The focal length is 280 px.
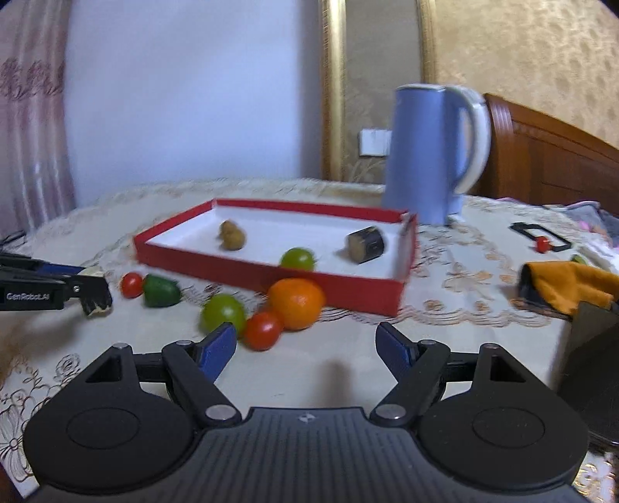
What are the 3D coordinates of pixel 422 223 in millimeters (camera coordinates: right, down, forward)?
(190, -56, 442)

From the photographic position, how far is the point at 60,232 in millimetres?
469

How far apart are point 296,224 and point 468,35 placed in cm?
111.3

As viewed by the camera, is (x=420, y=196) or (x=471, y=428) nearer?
(x=471, y=428)

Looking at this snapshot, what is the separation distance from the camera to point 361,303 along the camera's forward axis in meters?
0.232

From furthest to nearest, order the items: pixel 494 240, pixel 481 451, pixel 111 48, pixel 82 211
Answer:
1. pixel 111 48
2. pixel 82 211
3. pixel 494 240
4. pixel 481 451

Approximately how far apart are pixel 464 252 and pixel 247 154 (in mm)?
903

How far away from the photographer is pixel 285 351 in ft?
0.653

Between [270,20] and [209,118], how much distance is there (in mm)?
460

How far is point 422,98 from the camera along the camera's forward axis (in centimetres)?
37.4

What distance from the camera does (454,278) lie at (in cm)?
28.3

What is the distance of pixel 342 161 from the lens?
0.954 metres

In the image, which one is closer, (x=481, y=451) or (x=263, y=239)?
(x=481, y=451)

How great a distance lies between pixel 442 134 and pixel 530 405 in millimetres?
435

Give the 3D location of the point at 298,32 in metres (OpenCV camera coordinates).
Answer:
(-0.027, -0.833, 0.834)

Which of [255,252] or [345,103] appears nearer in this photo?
[255,252]

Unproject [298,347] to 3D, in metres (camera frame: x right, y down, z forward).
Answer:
(-0.005, 0.065, 0.203)

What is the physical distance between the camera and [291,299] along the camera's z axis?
0.208m

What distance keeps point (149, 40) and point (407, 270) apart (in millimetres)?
1303

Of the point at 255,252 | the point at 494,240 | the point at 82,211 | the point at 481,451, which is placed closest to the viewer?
the point at 481,451

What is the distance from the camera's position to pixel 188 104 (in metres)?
0.951

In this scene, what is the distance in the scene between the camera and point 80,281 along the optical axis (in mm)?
173

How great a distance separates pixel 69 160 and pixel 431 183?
60.21 inches
